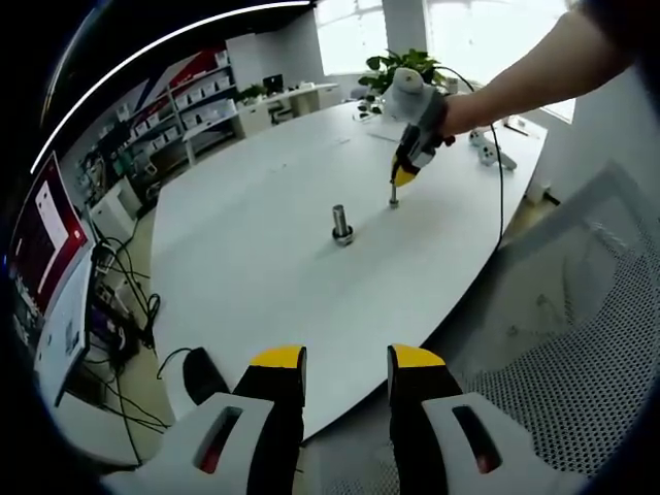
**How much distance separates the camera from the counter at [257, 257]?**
14.8 inches.

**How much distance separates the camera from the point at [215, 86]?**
127.4 inches.

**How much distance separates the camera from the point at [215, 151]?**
144.9 inches.

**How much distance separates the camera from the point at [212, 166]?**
31.1 inches.

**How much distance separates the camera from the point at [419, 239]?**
14.0 inches.

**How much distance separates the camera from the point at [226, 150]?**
36.3 inches.

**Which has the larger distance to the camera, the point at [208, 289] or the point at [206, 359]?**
The point at [208, 289].

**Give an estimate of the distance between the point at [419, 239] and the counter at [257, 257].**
11.3 inches.

